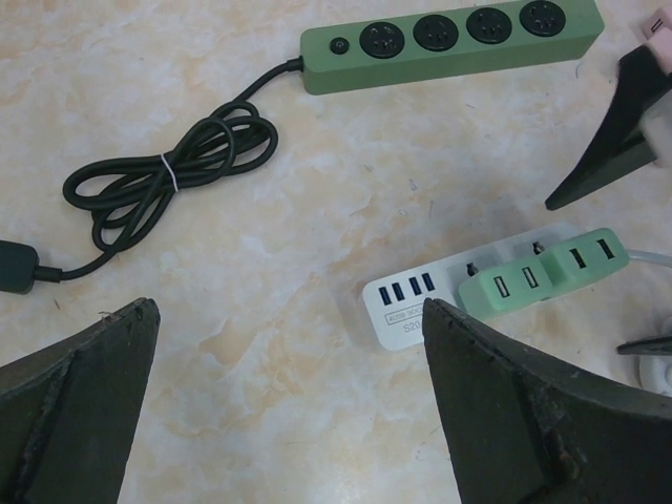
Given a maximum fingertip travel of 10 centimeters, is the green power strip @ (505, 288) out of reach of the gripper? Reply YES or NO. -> YES
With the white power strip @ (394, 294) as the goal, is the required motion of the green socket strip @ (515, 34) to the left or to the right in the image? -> left
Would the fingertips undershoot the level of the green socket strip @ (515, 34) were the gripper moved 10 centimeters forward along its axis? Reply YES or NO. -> YES
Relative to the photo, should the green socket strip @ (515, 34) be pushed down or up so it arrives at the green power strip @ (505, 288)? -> down
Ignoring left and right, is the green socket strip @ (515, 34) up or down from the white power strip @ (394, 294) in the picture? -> up
